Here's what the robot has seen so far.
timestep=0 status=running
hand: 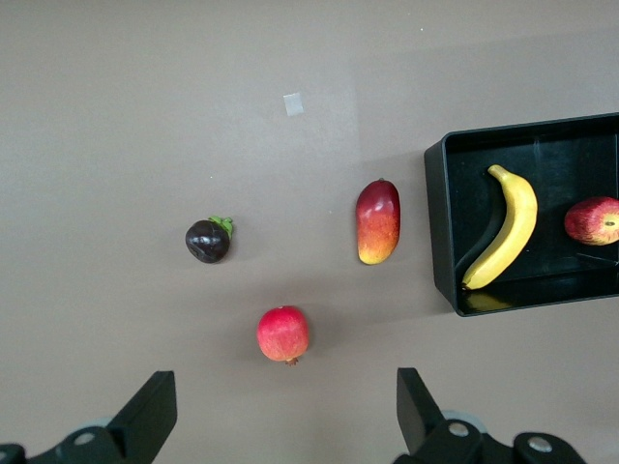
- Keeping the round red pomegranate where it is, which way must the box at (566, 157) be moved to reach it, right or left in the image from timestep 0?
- Left.
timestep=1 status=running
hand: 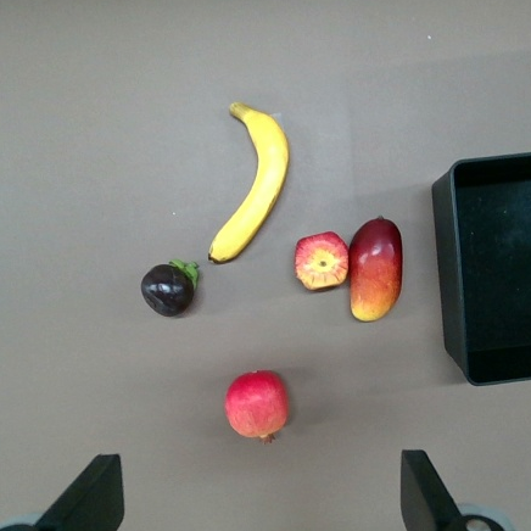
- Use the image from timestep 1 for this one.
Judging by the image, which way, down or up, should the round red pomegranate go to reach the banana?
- Up.
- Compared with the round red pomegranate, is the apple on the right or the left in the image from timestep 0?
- Right.
